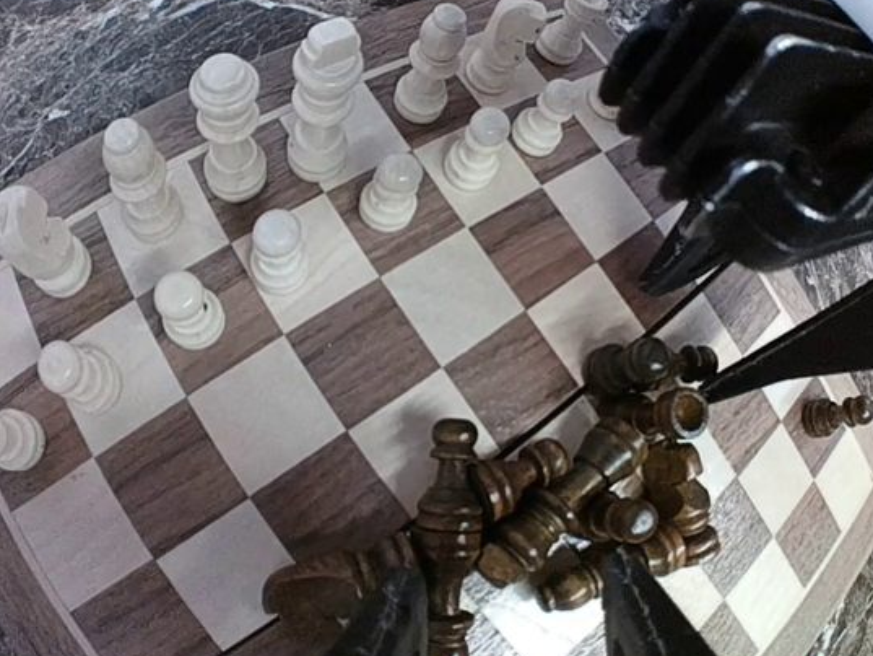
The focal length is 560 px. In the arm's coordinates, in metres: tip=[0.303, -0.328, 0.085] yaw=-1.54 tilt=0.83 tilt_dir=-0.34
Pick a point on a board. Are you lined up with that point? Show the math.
Board: at (262, 450)
Where the gripper would land if it went straight down: (467, 565)
Offset right in the image ~ -0.048 m
Offset up in the image ~ 0.025 m
Image right, in the arm's axes = (cos(yaw), sin(yaw)) = (cos(-1.54), sin(-1.54)) = (0.031, -1.000)
Image up, in the arm's axes = (-sin(yaw), cos(yaw)) = (1.000, 0.031)
Move = offset right * image right + offset up * image up = -0.048 * (0.031, -1.000) + 0.025 * (1.000, 0.031) = (0.024, 0.049) m
Target = tip + move = (0.303, -0.328) + (0.024, 0.049) = (0.327, -0.279) m
Length of the move = sqrt(0.024**2 + 0.049**2) = 0.055 m
Lined up (within 0.02 m)? 0.055 >= 0.02, so no
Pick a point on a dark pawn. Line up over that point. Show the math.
Dark pawn: at (821, 414)
Where the gripper would land if it went straight down: (467, 565)
Offset right in the image ~ 0.139 m
Offset up in the image ~ 0.036 m
Image right, in the arm's axes = (cos(yaw), sin(yaw)) = (cos(-1.54), sin(-1.54)) = (0.031, -1.000)
Image up, in the arm's axes = (-sin(yaw), cos(yaw)) = (1.000, 0.031)
Move = offset right * image right + offset up * image up = 0.139 * (0.031, -1.000) + 0.036 * (1.000, 0.031) = (0.040, -0.138) m
Target = tip + move = (0.303, -0.328) + (0.040, -0.138) = (0.343, -0.466) m
Length of the move = sqrt(0.040**2 + (-0.138)**2) = 0.144 m
Already lined up (within 0.02 m)? 0.144 >= 0.02, so no
